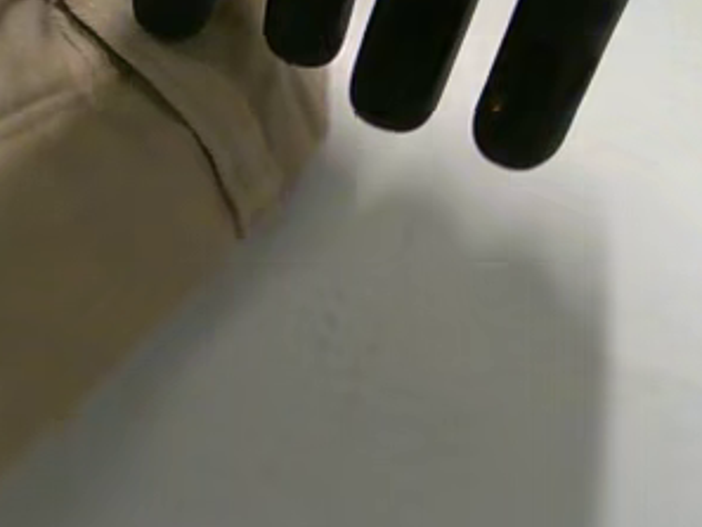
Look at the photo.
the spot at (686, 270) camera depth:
34.4 cm
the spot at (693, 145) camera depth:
39.7 cm
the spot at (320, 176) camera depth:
33.8 cm
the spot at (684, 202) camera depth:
37.0 cm
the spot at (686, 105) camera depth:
41.6 cm
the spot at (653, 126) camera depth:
40.0 cm
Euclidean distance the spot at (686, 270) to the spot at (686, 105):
10.2 cm
